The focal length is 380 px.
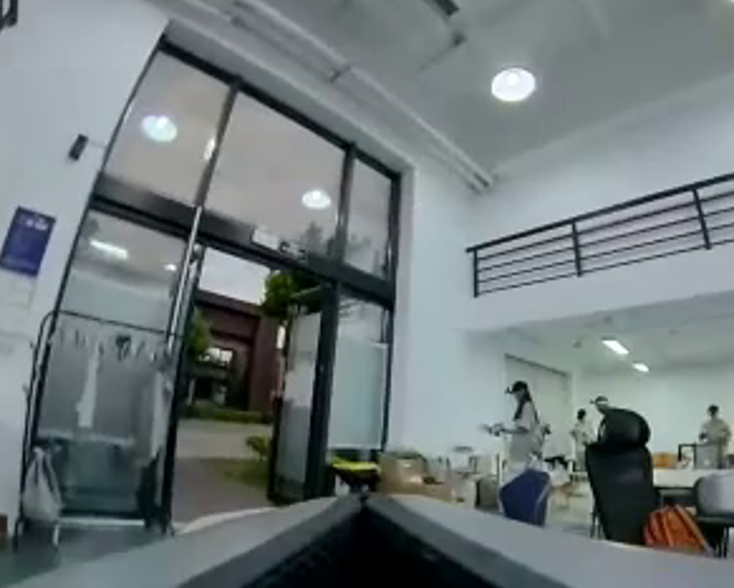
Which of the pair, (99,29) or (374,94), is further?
(374,94)

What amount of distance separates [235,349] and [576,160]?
456.6 centimetres

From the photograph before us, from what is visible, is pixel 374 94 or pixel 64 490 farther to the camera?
pixel 374 94

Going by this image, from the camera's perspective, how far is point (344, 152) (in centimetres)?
427.5

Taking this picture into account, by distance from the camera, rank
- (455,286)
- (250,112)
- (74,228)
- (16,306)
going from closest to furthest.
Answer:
(16,306) → (74,228) → (250,112) → (455,286)

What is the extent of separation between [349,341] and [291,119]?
2.43 m

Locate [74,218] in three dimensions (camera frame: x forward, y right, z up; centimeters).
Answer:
(215.7, -194.1, 52.2)

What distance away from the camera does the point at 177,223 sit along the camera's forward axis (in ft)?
9.19

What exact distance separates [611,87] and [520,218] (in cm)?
192.4

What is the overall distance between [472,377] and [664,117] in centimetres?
381.9

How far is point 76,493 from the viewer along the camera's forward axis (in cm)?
199.6

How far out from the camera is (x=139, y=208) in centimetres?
260.7

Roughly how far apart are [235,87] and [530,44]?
10.329ft

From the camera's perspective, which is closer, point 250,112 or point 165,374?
point 165,374

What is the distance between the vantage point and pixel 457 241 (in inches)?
192.27

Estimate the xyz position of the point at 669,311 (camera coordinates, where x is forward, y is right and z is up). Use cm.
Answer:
(328.0, 307.3, -15.2)

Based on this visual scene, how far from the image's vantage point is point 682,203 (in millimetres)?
3113

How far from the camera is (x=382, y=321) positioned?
427.5cm

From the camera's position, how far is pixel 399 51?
147.85 inches

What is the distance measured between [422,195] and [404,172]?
423 millimetres

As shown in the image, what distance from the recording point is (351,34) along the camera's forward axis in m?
3.58

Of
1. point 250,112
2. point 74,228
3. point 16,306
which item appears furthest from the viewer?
point 250,112

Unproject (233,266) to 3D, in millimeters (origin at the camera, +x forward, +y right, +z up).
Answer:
(3485, -1261, 268)
